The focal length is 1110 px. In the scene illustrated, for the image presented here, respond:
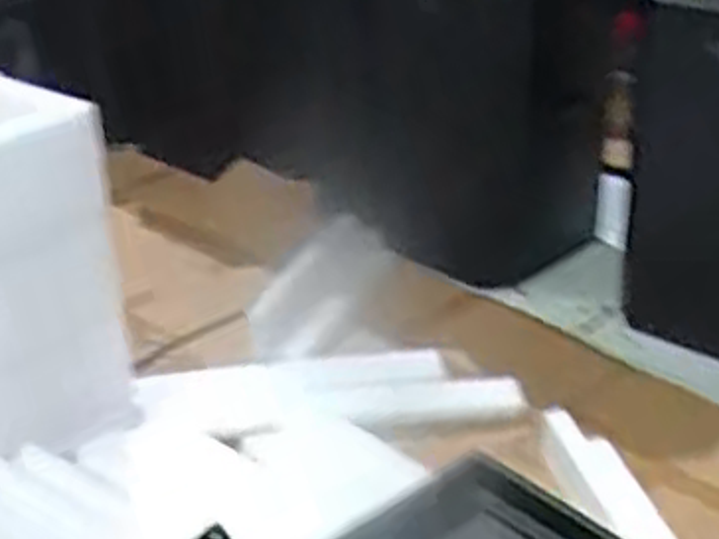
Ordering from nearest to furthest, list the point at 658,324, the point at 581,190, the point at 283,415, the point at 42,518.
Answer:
1. the point at 42,518
2. the point at 283,415
3. the point at 658,324
4. the point at 581,190

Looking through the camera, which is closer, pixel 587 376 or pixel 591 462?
pixel 591 462

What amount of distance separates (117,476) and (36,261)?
315mm

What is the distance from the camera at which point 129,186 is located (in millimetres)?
2501

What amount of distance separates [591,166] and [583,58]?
0.233m

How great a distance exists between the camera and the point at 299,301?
2046 millimetres

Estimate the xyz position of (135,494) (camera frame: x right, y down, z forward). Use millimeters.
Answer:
(-289, 291, 1446)

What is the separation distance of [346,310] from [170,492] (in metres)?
0.609

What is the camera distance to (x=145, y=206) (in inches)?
97.71

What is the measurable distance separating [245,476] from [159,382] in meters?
0.236

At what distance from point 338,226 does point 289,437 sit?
697mm

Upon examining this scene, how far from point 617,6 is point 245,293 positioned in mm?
877

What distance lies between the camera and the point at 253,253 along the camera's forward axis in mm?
2487

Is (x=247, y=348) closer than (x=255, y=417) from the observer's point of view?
No

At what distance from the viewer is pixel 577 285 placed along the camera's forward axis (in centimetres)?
210.5

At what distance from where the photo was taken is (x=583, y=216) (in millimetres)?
2314

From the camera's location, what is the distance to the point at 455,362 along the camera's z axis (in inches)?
70.77

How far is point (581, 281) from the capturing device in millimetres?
2113

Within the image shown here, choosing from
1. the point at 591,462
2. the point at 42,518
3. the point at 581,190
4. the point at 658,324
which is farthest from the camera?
the point at 581,190

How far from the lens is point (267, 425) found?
170.5cm

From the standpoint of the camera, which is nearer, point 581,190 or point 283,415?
point 283,415

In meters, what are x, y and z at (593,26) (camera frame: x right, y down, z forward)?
(0.446, -0.463, 2.110)

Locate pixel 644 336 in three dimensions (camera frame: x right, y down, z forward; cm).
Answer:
(49.9, 11.7, 192.6)
